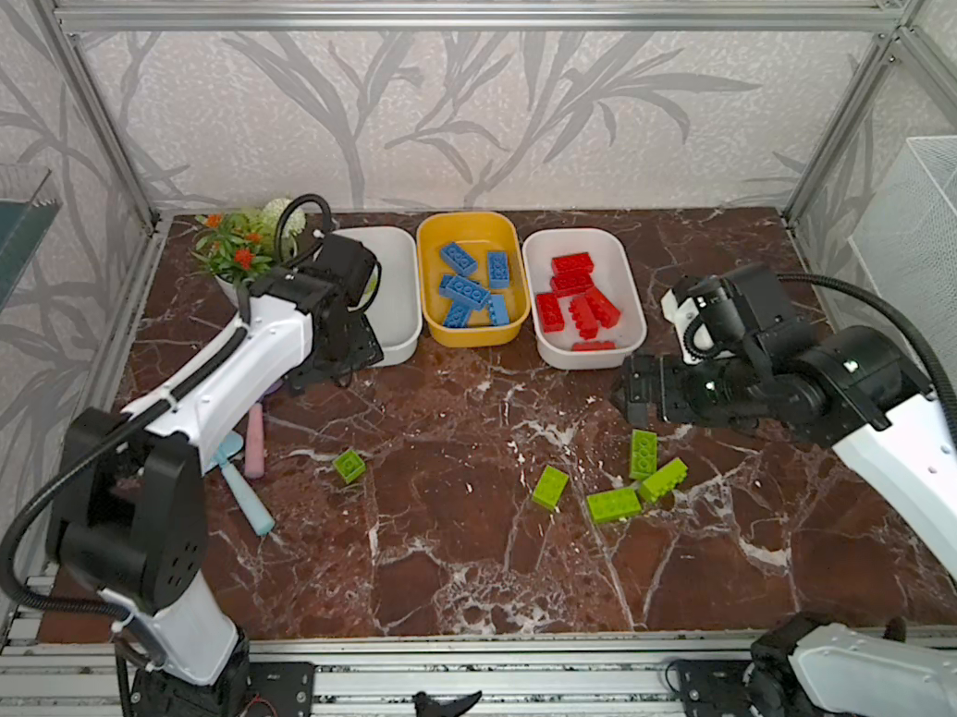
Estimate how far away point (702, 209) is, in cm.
126.4
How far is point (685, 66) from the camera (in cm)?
105.4
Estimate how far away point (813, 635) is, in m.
0.652
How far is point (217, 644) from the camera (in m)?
0.631
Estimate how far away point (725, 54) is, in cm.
103.7
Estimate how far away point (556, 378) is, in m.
1.018
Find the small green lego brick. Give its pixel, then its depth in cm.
(552, 484), 89.9 cm
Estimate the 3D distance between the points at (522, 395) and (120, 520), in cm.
62.4
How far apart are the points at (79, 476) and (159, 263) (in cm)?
79.4
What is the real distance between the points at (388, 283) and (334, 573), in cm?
45.6
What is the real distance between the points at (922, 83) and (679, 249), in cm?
41.6
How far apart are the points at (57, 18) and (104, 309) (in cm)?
46.2
